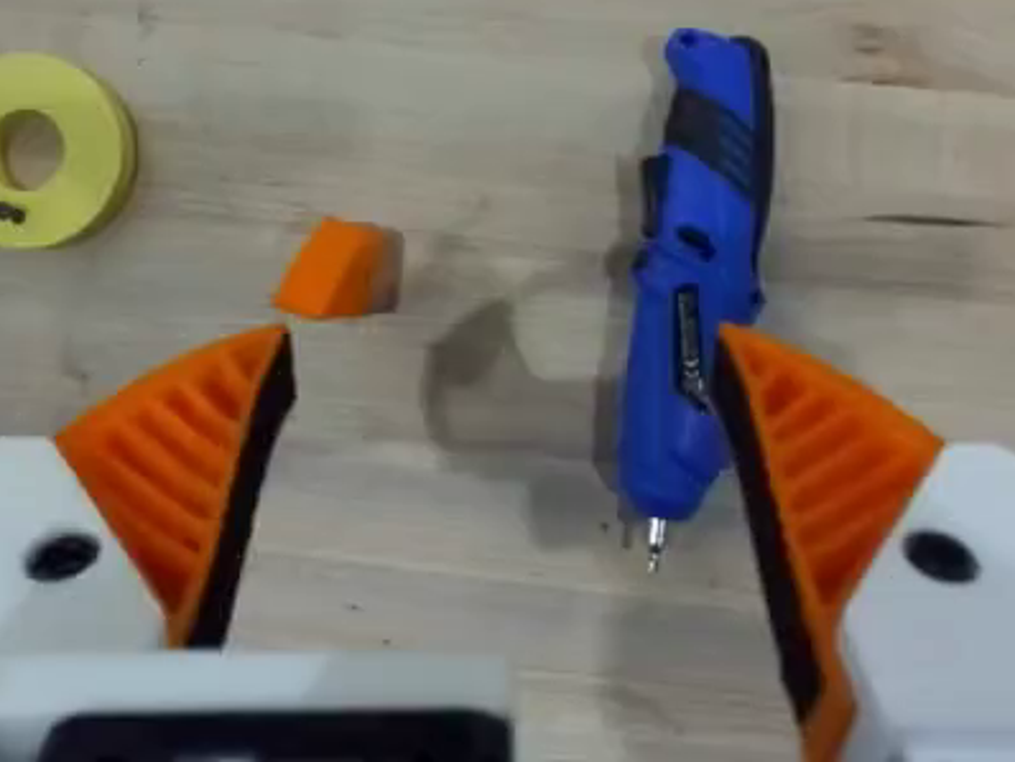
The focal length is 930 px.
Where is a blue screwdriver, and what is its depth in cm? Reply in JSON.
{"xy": [710, 172], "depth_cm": 37.5}
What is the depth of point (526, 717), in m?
0.415
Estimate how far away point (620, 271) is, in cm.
41.4
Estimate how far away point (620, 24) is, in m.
0.415
